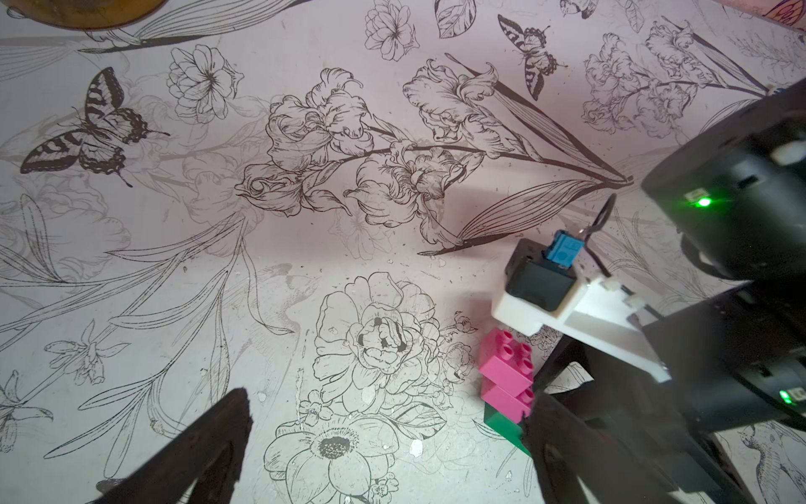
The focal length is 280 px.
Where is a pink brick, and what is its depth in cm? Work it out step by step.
Location: (505, 355)
Edge pixels: (494, 382), (519, 343)
Apparent size = sqrt((519 - 494)^2 + (382 - 343)^2) = 46 px
True size: about 3.3 cm
Distance from the camera = focal length * true size / apparent size = 280 * 3.3 / 46 = 20.1 cm
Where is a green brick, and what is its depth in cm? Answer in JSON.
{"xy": [496, 421], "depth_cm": 21.5}
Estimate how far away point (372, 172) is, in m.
0.253
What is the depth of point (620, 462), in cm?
6.5
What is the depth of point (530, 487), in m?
0.244
